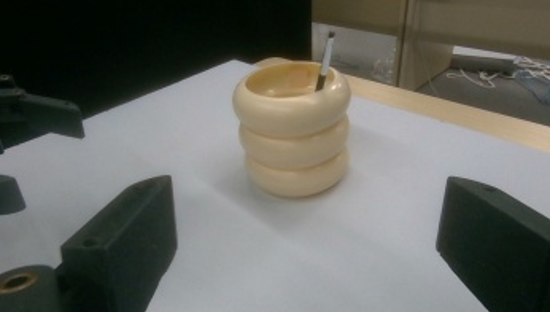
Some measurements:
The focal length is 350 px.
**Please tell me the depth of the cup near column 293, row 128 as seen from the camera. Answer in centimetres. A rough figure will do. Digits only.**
27

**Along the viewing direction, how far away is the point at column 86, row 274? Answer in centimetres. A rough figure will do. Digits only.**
6

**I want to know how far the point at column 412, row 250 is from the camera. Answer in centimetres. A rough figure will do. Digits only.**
26

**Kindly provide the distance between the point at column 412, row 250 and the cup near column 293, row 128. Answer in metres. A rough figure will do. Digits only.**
0.13

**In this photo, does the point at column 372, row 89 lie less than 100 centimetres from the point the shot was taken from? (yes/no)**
Yes.

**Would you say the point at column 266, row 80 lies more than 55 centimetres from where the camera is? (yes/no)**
No.

